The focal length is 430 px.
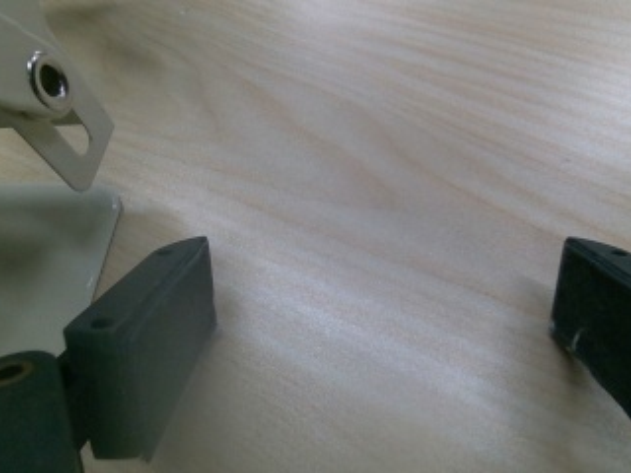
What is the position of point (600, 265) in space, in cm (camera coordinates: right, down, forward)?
(5.1, 0.5, 7.3)

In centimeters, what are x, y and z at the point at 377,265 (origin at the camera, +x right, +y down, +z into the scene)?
(1.6, 0.7, 10.8)

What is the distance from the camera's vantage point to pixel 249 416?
0.093m

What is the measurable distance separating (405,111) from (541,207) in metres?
0.050

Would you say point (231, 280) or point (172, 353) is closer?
point (172, 353)

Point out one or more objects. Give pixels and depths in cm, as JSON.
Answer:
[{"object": "rack panel", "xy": [16, 267], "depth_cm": 11.3}, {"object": "rivet", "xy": [54, 83], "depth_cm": 8.3}]

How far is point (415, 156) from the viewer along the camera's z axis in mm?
123

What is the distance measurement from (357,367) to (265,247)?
0.038 m

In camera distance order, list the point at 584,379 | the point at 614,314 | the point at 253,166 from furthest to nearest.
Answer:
the point at 253,166, the point at 584,379, the point at 614,314

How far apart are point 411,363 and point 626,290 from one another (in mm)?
46

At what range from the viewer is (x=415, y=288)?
0.341ft

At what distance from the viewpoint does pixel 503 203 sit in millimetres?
114

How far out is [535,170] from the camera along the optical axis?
0.118 metres

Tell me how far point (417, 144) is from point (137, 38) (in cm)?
10.7

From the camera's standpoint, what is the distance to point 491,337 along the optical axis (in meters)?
0.097

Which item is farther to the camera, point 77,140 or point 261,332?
point 77,140

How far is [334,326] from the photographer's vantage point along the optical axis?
3.98 inches

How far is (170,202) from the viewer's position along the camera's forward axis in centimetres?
12.1
